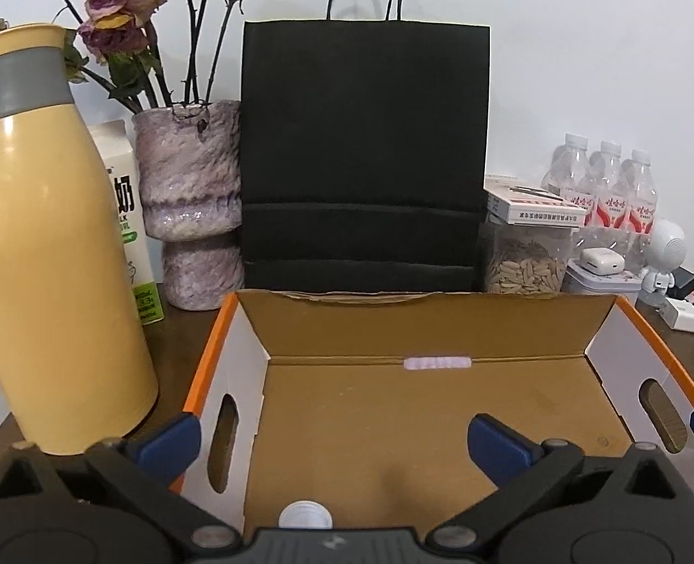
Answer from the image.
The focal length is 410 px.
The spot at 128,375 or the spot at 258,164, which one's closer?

The spot at 128,375

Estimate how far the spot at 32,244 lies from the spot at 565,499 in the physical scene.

Roughly 28 cm

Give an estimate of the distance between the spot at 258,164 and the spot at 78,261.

Roughly 22 cm

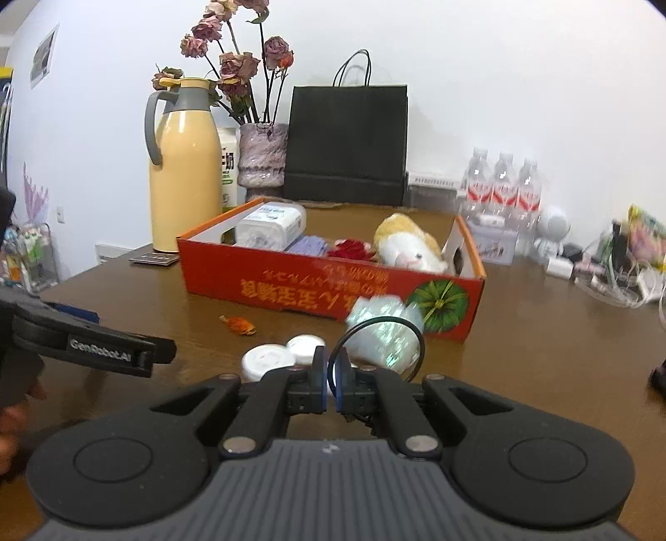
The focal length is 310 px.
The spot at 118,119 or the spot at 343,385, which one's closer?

The spot at 343,385

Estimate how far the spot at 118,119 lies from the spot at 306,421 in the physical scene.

Roughly 121 cm

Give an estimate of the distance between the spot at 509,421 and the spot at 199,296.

Roughly 35 cm

